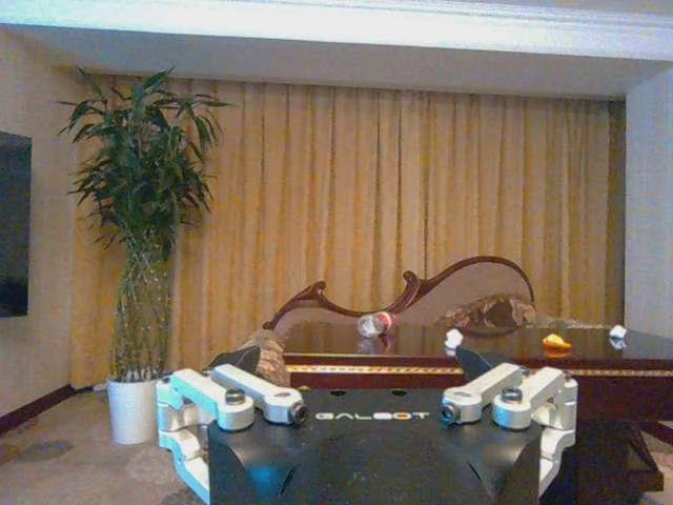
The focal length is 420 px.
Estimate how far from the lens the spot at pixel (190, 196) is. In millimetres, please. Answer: approx. 2721 mm
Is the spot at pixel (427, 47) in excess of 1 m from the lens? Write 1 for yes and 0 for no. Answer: 1
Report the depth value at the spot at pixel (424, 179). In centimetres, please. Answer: approx. 317.9 cm
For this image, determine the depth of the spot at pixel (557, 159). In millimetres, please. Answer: approx. 3254 mm
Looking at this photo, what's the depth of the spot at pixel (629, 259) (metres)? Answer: approx. 2.807 m
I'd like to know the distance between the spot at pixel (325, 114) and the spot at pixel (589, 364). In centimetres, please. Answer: approx. 261.5 cm
